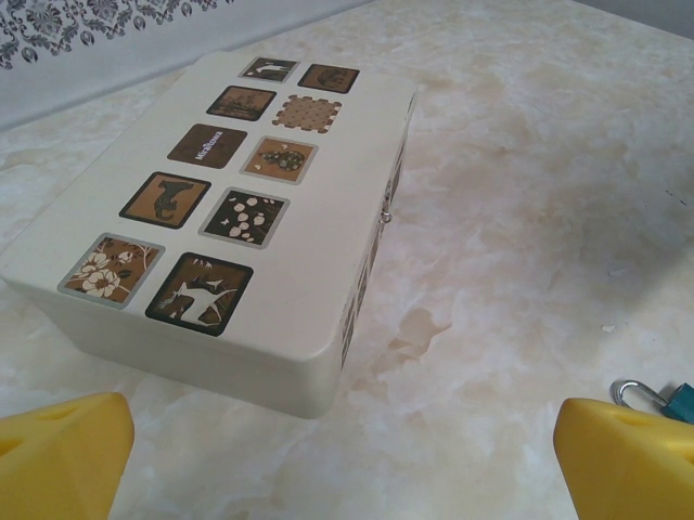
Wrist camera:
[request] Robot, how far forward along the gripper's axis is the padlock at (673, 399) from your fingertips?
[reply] 11.6 centimeters
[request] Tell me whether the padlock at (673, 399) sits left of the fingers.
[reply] no
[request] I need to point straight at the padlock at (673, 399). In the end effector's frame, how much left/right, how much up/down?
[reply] 19.0 centimeters right and 10.5 centimeters down
